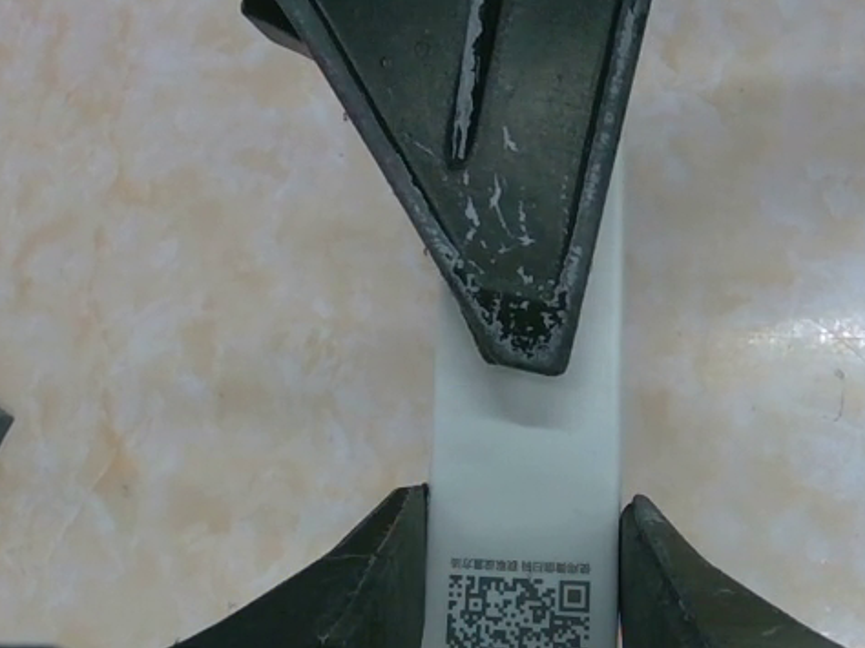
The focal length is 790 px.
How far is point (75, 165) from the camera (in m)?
0.472
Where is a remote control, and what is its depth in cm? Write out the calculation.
Position in the image: (526, 460)
Edges: (432, 471), (620, 473)
Apparent size = sqrt((620 - 432)^2 + (473 - 471)^2) = 188 px
Real size: about 3.3 cm
Depth = focal length * real size / apparent size = 790 * 3.3 / 188 = 13.9 cm
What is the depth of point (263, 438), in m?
0.393
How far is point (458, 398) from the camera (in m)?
0.141
